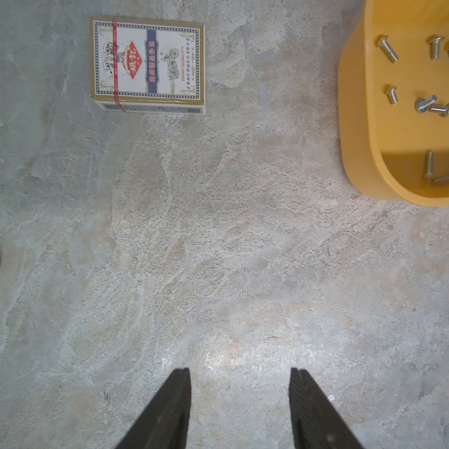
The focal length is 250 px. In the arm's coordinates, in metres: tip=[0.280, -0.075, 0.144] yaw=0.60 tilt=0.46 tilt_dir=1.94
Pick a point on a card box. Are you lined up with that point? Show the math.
Card box: at (146, 64)
Spot straight below the gripper: (226, 291)
Gap right in the image: about -0.061 m
Gap up in the image: about 0.174 m
Image right, in the arm's axes = (cos(yaw), sin(yaw)) = (cos(0.60), sin(0.60)) = (0.825, 0.565)
Image up, in the arm's axes = (-sin(yaw), cos(yaw)) = (-0.565, 0.825)
Move = gap right * image right + gap up * image up = -0.061 * (0.825, 0.565) + 0.174 * (-0.565, 0.825) = (-0.149, 0.109) m
Target = tip + move = (0.280, -0.075) + (-0.149, 0.109) = (0.131, 0.034) m
Length of the move = sqrt((-0.149)^2 + 0.109^2) = 0.185 m
Lined up (within 0.02 m)? 0.185 >= 0.02, so no
